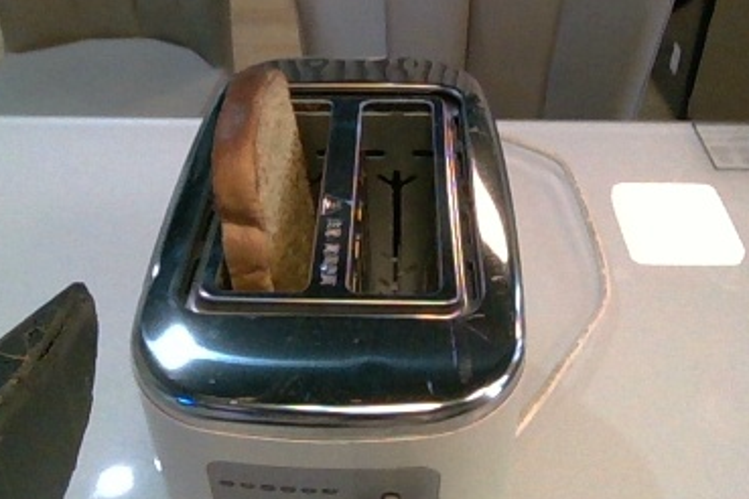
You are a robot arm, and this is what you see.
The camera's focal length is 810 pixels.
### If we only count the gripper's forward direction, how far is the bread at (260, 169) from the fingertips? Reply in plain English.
Along the tool axis, the bread at (260, 169) sits beyond the tool tip by 20.8 centimeters.

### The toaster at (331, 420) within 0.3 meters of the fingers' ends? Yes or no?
Yes

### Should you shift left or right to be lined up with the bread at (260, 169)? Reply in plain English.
Relative to my fingers, the bread at (260, 169) is on my left.

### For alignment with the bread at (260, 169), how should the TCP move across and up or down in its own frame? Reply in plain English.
To center the bread at (260, 169) on the tool axis, the gripper moves 5.0 centimeters left and 11.0 centimeters down.

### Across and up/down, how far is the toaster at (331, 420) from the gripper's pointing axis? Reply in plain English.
To line the gripper up with the toaster at (331, 420) in its own frame, it should move 1.8 centimeters left and 14.9 centimeters down.

